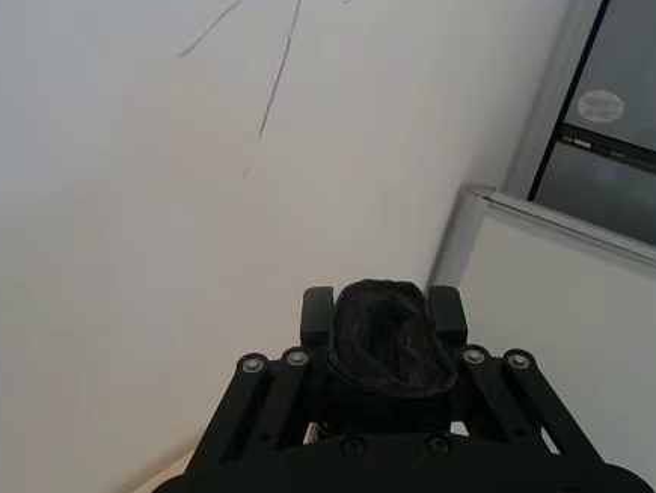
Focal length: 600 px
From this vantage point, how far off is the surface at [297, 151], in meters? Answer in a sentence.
From the lens, the surface at [297, 151] is about 0.394 m away.
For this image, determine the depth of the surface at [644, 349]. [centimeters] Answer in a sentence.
In camera coordinates, the surface at [644, 349] has a depth of 69.4 cm.
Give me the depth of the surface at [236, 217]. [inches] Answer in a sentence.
The range from the camera to the surface at [236, 217] is 14.4 in.
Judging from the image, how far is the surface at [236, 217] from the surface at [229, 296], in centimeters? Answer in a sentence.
Measured point to point, the surface at [236, 217] and the surface at [229, 296] are 6.1 cm apart.
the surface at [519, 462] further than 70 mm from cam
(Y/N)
Y.
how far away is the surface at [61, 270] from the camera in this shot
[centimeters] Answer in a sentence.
The surface at [61, 270] lies at roughly 27.0 cm from the camera.
